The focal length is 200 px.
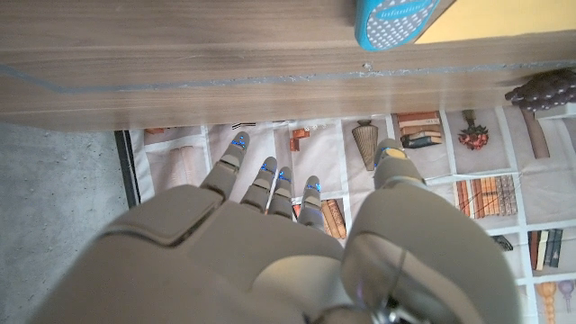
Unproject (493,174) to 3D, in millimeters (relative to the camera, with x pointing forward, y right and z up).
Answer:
(579, 608, -19)

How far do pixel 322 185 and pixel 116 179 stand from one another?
537mm

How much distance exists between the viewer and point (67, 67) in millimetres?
213

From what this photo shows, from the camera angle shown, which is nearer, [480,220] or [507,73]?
[507,73]

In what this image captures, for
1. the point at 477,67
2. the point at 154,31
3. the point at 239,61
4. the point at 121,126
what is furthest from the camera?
the point at 121,126

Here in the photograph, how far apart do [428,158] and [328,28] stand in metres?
0.520

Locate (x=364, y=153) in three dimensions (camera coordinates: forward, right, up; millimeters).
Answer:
(540, 216, 34)

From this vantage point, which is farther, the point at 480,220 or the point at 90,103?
the point at 480,220

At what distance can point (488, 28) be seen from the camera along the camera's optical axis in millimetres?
207

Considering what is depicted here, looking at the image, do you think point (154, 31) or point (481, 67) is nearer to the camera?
point (154, 31)

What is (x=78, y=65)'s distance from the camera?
0.687 feet

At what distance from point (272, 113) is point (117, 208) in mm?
461

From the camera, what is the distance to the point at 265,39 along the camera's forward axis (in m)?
0.193

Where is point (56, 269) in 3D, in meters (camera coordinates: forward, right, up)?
(0.437, -0.499, -0.207)

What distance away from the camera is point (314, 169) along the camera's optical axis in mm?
534

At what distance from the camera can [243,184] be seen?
0.523m

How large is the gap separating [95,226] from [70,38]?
0.533 metres

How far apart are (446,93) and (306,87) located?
0.318 metres

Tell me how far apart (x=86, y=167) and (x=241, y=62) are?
0.555 meters

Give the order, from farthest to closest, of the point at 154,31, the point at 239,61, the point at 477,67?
the point at 477,67 → the point at 239,61 → the point at 154,31

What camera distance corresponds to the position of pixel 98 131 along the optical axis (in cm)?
50.5

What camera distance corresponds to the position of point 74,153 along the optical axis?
0.508m

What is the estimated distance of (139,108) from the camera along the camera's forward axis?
362 mm
